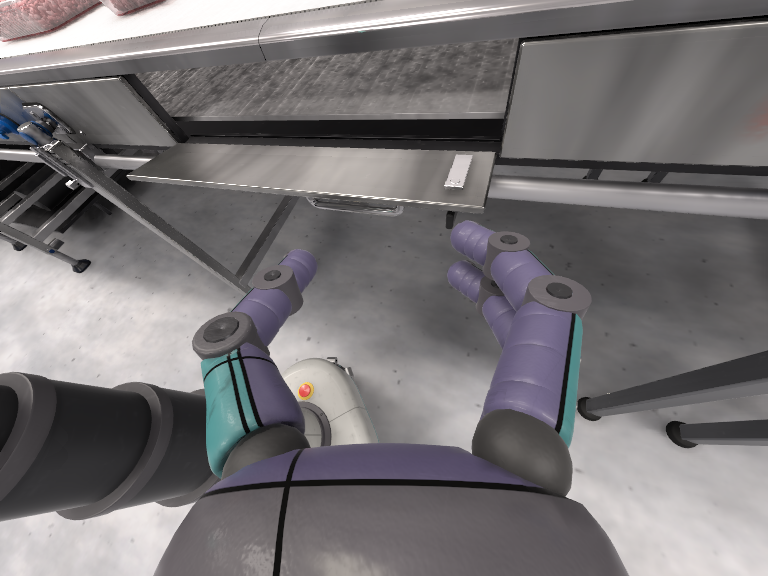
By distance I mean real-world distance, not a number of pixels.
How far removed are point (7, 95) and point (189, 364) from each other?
98.4 centimetres

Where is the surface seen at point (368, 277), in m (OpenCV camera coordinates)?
(-0.069, -0.047, 1.214)

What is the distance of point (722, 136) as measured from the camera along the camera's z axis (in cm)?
22.4

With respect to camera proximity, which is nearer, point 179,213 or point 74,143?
point 74,143

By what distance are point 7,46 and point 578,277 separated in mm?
1595

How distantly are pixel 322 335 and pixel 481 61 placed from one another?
0.99 m

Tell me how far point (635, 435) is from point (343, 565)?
1119 millimetres

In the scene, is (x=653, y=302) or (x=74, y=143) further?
(x=653, y=302)

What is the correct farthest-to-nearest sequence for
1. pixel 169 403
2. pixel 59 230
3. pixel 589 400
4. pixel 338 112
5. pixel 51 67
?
pixel 59 230
pixel 589 400
pixel 51 67
pixel 338 112
pixel 169 403

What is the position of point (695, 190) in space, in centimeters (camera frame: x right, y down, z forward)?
(30.0, -9.4, 26.0)

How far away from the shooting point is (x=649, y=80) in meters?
0.21

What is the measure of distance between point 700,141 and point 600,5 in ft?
0.48

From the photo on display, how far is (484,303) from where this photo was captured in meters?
0.08

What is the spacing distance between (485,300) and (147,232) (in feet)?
7.33

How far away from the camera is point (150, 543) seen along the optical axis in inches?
34.66

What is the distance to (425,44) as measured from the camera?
23.6 cm

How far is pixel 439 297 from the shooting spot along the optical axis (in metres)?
1.10

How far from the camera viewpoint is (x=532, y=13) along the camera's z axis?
20.1 centimetres

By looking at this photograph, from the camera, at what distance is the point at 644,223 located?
3.555 feet

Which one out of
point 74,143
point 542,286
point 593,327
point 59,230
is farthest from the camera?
point 59,230

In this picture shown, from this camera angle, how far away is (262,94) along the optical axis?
1.442 ft

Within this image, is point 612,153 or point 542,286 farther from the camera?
point 612,153

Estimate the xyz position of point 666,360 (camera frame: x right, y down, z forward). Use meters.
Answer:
(0.886, 0.227, 0.849)
